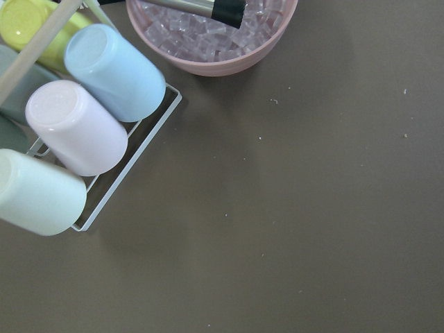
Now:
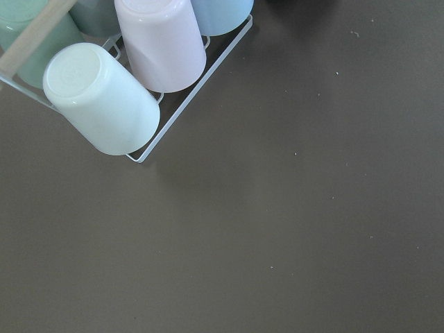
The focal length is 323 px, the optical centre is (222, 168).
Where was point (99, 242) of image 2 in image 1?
[49, 310]
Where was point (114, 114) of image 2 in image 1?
[33, 207]
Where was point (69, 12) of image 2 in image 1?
[1, 115]
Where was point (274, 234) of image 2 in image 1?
[209, 293]
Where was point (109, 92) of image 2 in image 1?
[24, 191]
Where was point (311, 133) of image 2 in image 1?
[239, 195]
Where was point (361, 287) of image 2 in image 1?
out of view
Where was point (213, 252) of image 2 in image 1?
[153, 315]
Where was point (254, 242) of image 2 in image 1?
[191, 302]
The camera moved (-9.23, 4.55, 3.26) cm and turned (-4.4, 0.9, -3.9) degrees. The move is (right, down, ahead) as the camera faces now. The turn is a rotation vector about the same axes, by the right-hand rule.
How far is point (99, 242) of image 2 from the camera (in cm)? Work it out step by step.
Match in image 1: (49, 310)
Lens distortion: small
Corrected for the turn = (49, 310) rotated by (4.4, -0.9, 3.9) degrees = (39, 271)
Disparity in x = 39 − 99 = -60 px
Pixels from centre = 39 − 222 = -183 px
Depth = (focal length × move right − pixels from centre × move ahead) / disparity = (323 × (-9.23) − (-183) × 3.26) / (-60) = (-2981.29 − (-596.58)) / (-60) = -2384.71 / (-60) = 39.7 cm
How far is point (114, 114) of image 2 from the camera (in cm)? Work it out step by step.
Match in image 1: (33, 207)
Lens distortion: small
Corrected for the turn = (33, 207) rotated by (4.4, -0.9, 3.9) degrees = (26, 169)
Disparity in x = 26 − 114 = -88 px
Pixels from centre = 26 − 222 = -196 px
Depth = (focal length × move right − pixels from centre × move ahead) / disparity = (323 × (-9.23) − (-196) × 3.26) / (-88) = (-2981.29 − (-638.96)) / (-88) = -2342.33 / (-88) = 26.6 cm
